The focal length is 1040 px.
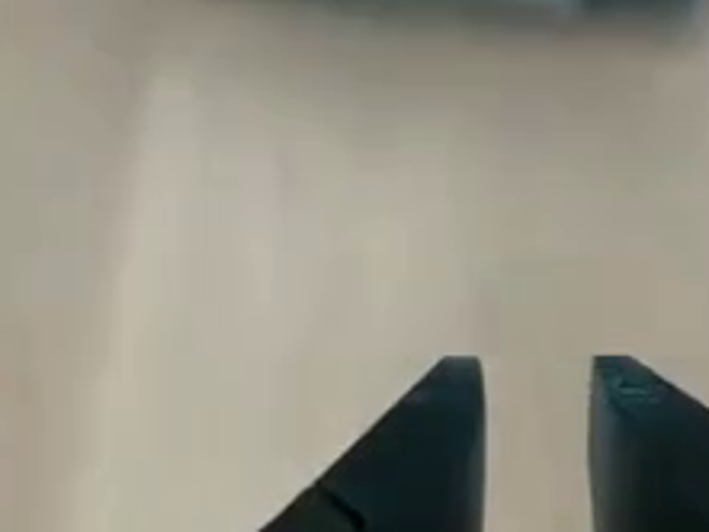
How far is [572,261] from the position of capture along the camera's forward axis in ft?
0.636

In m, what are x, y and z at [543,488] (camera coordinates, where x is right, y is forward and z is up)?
(0.035, 0.193, -0.041)

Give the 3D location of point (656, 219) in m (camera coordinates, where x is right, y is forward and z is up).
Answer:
(0.057, 0.192, 0.009)

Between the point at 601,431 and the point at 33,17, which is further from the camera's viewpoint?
the point at 33,17

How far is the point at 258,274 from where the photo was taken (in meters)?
0.201

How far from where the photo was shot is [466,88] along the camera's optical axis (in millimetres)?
198

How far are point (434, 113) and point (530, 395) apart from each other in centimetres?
5.6

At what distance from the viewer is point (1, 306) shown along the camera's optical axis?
207 millimetres

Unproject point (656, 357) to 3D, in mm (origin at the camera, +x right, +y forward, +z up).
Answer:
(56, 191, -17)

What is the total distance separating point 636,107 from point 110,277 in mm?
106

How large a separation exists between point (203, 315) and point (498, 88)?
0.072 m

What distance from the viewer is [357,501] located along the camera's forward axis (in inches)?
2.85

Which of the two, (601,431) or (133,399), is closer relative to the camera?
(601,431)

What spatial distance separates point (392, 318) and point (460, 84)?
4.7cm

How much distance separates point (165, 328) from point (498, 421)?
66mm

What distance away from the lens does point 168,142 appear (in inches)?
8.04

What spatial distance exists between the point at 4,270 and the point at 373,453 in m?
0.145

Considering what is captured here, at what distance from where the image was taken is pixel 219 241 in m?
0.202

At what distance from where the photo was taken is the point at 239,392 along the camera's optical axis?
20.1 cm

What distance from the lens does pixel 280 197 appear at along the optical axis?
201mm
